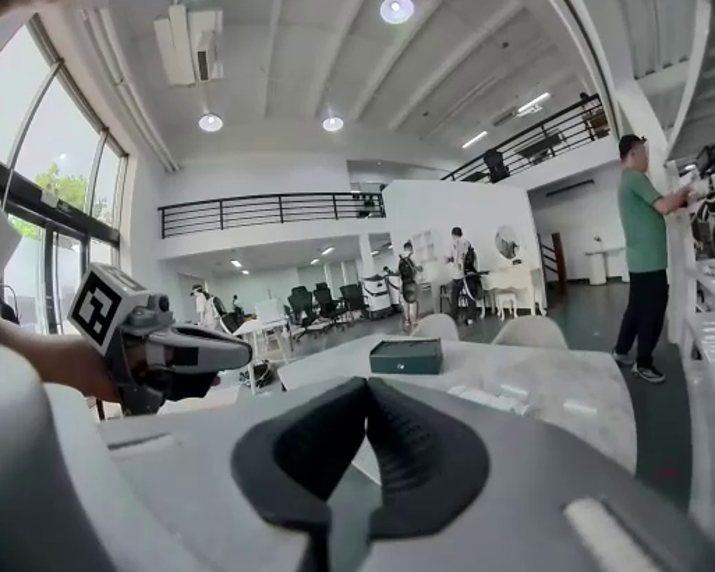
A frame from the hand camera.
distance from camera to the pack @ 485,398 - 1.4 feet.
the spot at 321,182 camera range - 19.2 feet.
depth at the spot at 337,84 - 14.6 feet.
